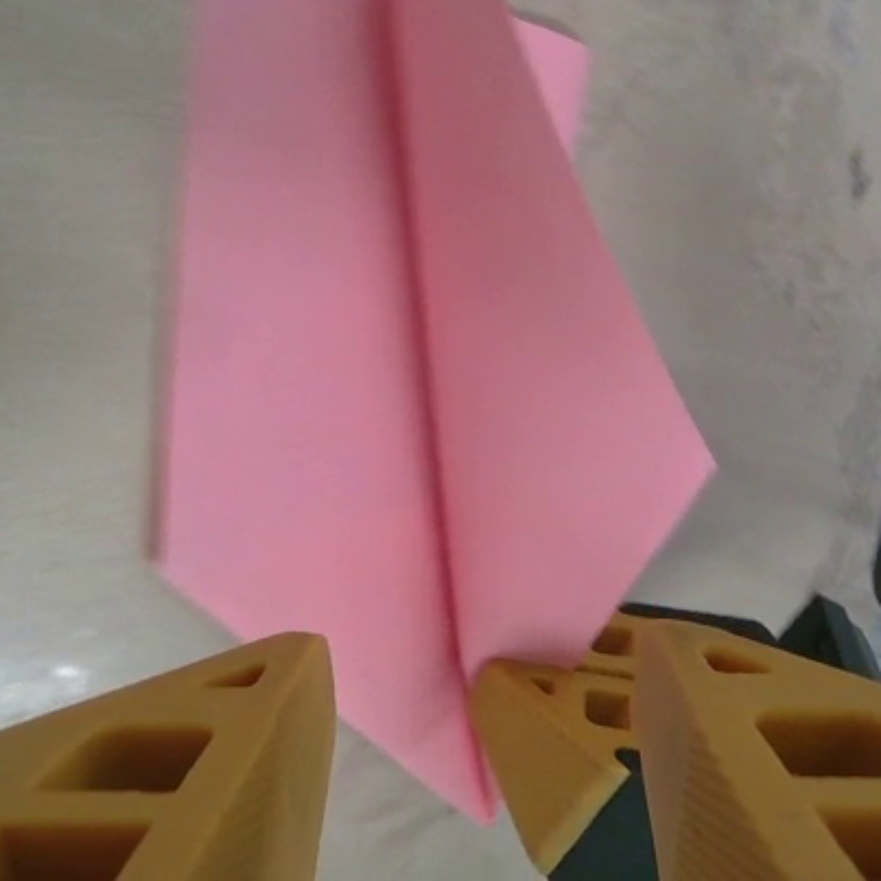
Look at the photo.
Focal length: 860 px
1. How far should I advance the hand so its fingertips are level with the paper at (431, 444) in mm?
88 millimeters
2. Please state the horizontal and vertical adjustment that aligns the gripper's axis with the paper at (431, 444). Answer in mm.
Left 10 millimeters, then down 27 millimeters
